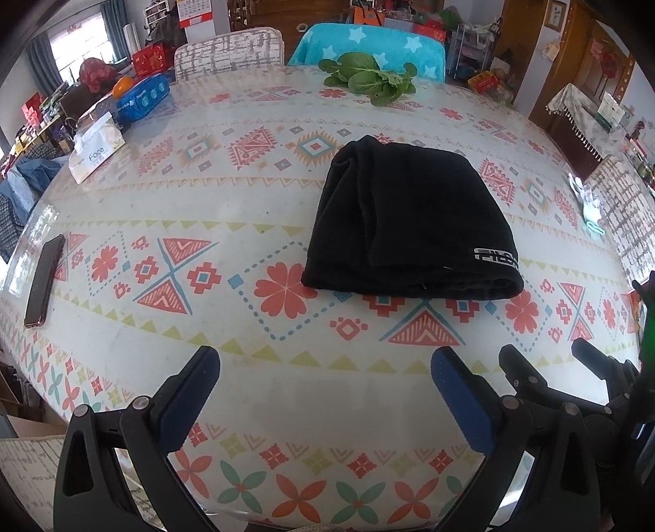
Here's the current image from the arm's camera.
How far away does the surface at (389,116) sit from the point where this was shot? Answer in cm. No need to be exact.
~36 cm
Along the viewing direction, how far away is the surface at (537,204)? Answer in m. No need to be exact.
~0.29 m
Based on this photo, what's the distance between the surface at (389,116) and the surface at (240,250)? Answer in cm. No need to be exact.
~34 cm
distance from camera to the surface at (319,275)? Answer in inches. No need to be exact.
~8 in
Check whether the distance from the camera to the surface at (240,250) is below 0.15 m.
Nope
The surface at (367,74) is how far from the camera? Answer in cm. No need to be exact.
~37 cm
